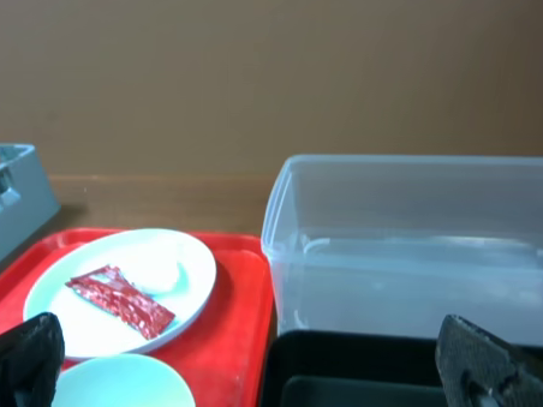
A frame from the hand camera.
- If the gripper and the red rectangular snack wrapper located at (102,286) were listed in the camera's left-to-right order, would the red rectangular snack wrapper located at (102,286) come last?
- no
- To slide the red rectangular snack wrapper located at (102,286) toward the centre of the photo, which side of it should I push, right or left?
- left
